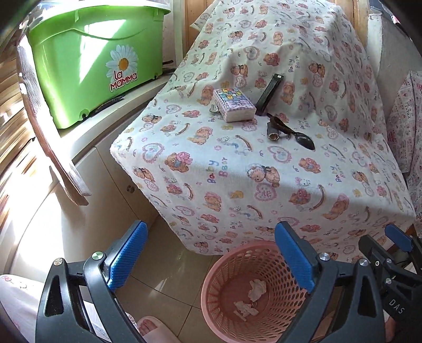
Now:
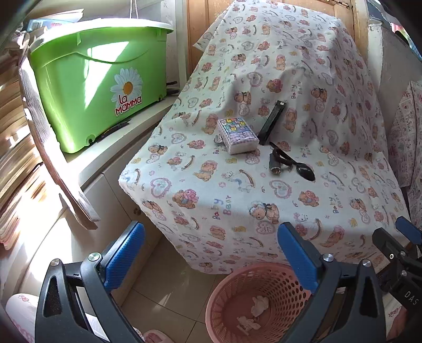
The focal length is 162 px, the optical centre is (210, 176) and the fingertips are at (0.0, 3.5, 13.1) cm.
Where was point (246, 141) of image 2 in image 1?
[242, 108]
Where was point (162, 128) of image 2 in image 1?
[157, 100]
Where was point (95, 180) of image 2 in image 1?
[87, 153]
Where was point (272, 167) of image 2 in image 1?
[270, 133]
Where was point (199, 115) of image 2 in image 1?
[194, 86]
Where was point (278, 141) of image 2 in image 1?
[275, 113]
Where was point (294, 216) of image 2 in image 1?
[296, 180]
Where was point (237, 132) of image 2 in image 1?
[233, 100]
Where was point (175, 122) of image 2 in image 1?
[170, 94]
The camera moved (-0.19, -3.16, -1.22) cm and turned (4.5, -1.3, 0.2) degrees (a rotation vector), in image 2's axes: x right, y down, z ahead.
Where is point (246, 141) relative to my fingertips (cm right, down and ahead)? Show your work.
In image 1: (242, 108)
Lens distortion: too large to triangulate
Depth ≈ 25.9 cm
Right of the camera ≈ 6.0 cm
Down from the camera ≈ -5.8 cm
From the fingertips = (right, down, depth) − fingertips = (6.0, -5.8, 25.9) − (0.0, 3.5, 13.1) = (6.0, -9.3, 12.8) cm
Between the fingers? no
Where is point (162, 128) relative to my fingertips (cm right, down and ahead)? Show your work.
In image 1: (157, 100)
Lens distortion: too large to triangulate
Depth ≈ 32.9 cm
Right of the camera ≈ -10.3 cm
Down from the camera ≈ -10.2 cm
From the fingertips = (right, down, depth) − fingertips = (-10.3, -10.2, 32.9) − (0.0, 3.5, 13.1) = (-10.3, -13.7, 19.8) cm
Between the fingers? no
